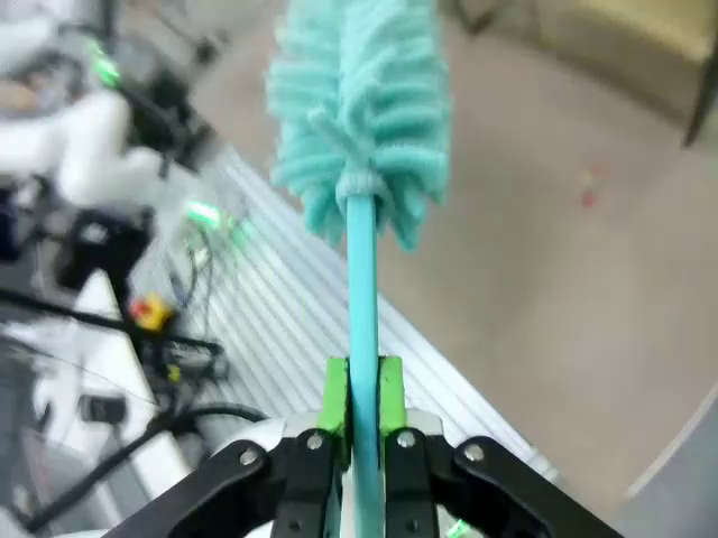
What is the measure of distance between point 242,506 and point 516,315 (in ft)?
1.390

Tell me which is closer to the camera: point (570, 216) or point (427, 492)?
point (427, 492)

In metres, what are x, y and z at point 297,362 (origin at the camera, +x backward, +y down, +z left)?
(-0.733, 0.157, 0.110)

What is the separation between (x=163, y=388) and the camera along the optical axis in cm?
82.4

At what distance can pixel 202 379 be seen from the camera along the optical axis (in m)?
0.796

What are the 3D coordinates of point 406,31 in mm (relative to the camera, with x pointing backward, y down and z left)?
(-136, -94, -19)

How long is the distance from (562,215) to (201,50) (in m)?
3.198

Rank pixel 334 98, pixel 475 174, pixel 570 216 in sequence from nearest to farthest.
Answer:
pixel 334 98, pixel 570 216, pixel 475 174

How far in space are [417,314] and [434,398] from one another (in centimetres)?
16.7

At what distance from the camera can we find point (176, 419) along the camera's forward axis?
0.718 meters

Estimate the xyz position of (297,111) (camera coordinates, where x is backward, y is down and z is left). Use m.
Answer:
(-0.140, -0.061, 0.022)

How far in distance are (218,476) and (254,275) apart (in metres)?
0.783

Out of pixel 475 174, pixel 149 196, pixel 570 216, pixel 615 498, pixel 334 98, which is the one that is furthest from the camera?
pixel 149 196

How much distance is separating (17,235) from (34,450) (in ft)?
6.957

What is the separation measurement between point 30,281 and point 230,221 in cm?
341.2

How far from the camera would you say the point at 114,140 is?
26.62 inches

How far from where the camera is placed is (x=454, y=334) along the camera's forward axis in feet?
1.574

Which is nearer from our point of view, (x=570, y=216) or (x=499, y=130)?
(x=570, y=216)

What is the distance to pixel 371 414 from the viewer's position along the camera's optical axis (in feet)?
0.420

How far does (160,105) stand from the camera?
2.136 metres

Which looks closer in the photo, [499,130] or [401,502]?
[401,502]

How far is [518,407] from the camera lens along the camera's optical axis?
16.58 inches

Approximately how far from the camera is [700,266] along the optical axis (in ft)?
1.173
